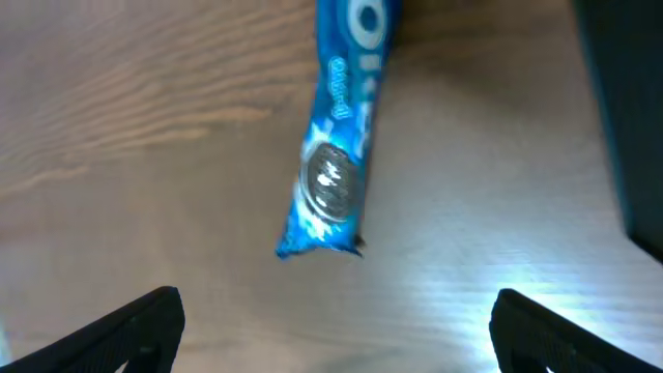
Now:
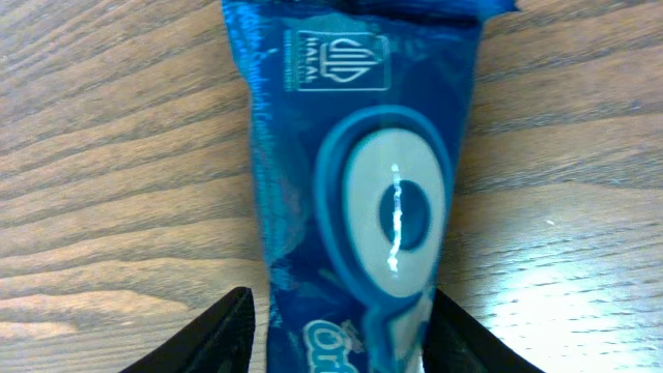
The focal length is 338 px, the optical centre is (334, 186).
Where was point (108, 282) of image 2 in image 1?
[232, 102]
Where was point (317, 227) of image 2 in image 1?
[338, 19]
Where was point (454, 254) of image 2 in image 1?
[403, 73]
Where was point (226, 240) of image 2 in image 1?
[297, 74]
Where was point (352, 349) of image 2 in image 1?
[347, 69]
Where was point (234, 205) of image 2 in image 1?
[303, 54]
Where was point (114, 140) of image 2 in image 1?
[247, 23]
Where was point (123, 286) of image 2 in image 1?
[240, 104]
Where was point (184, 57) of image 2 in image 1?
out of view
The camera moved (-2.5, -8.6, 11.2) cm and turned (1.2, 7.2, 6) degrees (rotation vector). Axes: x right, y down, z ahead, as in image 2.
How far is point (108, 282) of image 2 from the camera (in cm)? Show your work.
In image 1: (232, 102)
Lens distortion: small
Corrected for the turn = (232, 102) rotated by (-1.2, -7.2, -6) degrees = (176, 119)
Shift in y = 119 - 282 = -163 px
Pixels from centre = 119 - 186 = -67 px
Depth = (focal length * move down - pixels from centre * move ahead) / shift = (338 * (-8.6) - (-67) * 11.2) / (-163) = (-2906.8 - (-750.4)) / (-163) = -2156.4 / (-163) = 13.2 cm
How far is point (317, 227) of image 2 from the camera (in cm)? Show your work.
In image 1: (338, 19)
Lens distortion: small
Corrected for the turn = (338, 19) rotated by (-1.2, -7.2, -6) degrees = (278, 29)
Shift in y = 29 - 227 = -198 px
Pixels from centre = 29 - 186 = -157 px
Depth = (focal length * move down - pixels from centre * move ahead) / shift = (338 * (-8.6) - (-157) * 11.2) / (-198) = (-2906.8 - (-1758.4)) / (-198) = -1148.4 / (-198) = 5.8 cm
